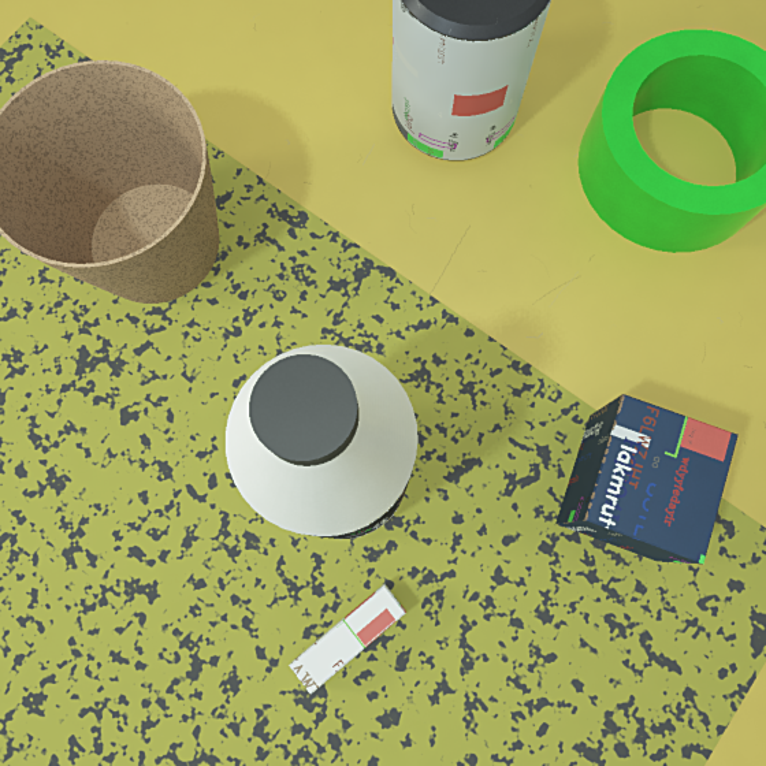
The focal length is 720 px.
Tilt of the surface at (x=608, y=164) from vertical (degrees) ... 0
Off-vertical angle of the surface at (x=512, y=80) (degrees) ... 1
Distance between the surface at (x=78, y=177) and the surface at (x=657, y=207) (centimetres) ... 30.4
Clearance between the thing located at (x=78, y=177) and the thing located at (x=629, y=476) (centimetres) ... 21.2
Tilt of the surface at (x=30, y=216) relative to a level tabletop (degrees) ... 81
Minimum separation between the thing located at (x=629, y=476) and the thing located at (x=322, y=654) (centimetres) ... 8.9
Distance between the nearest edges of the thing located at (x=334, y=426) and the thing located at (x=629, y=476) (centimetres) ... 7.9
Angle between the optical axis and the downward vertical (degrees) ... 13
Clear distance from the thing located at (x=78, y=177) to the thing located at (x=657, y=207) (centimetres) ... 20.0
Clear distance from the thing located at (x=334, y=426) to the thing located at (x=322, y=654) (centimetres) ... 2.6
